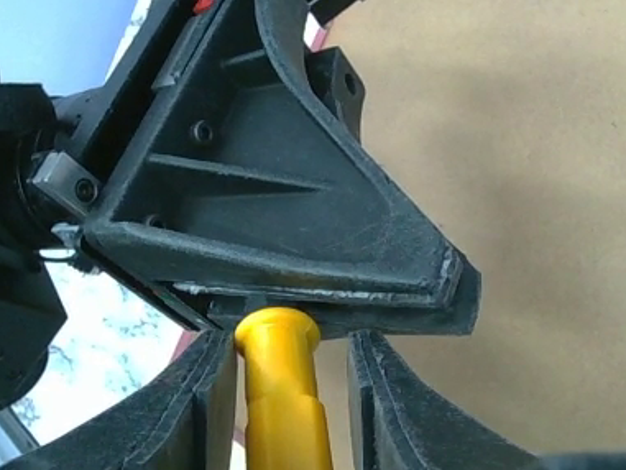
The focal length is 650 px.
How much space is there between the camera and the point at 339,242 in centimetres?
13.6

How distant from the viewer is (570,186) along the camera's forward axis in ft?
0.871

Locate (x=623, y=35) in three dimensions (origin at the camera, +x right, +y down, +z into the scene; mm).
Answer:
(130, -83, 270)

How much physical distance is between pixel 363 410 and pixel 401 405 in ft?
0.043

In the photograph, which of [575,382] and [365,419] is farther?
[575,382]

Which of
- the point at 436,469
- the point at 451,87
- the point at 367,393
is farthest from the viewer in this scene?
the point at 451,87

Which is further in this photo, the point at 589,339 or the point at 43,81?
the point at 43,81

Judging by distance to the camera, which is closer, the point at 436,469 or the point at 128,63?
the point at 436,469

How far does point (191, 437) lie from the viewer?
96 mm

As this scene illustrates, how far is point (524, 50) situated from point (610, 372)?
151 millimetres

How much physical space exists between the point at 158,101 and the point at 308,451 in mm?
105

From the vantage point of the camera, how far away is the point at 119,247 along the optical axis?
153mm

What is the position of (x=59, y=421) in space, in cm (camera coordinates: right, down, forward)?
(-19.1, 14.1, 48.0)

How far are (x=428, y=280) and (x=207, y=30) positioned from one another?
10.0 cm

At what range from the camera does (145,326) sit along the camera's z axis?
0.445 m

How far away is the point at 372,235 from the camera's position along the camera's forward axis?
0.436ft

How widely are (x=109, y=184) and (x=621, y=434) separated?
7.59 inches

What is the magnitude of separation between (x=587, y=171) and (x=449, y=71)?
9.4cm

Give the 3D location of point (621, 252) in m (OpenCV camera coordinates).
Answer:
(0.118, 0.007, 0.244)

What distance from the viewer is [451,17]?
1.093ft

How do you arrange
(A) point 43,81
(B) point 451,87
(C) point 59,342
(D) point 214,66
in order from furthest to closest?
(A) point 43,81 > (C) point 59,342 > (B) point 451,87 > (D) point 214,66

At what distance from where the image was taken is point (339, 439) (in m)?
0.310

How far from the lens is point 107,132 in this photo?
172mm
